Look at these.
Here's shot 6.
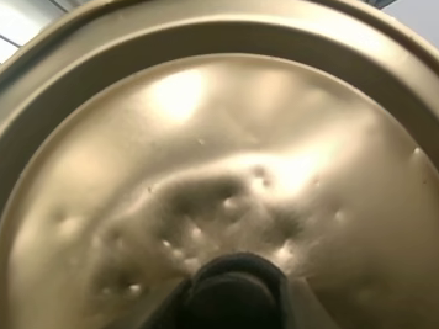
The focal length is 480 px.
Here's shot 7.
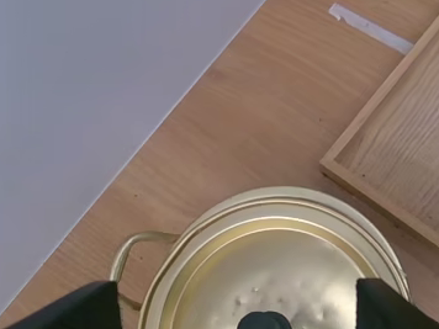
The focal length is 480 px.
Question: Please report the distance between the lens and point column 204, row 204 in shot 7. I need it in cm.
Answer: 40.7 centimeters from the camera.

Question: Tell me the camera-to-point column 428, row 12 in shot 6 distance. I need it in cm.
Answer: 61.9 centimeters from the camera.

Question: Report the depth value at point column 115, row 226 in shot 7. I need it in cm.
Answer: That's 42.8 centimeters.

